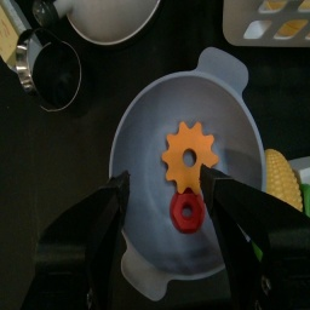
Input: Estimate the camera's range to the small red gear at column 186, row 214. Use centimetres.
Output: Approximately 17.4 centimetres.
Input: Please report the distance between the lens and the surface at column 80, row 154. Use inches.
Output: 8.9 inches.
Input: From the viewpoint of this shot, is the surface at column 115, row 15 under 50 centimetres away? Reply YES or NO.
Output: YES.
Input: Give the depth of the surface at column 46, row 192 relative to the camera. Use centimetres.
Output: It's roughly 22.6 centimetres from the lens.
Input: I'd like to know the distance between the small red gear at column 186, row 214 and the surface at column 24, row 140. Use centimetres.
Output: Best guess: 20.9 centimetres.
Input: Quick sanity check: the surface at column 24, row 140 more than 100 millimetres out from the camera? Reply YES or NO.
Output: YES.
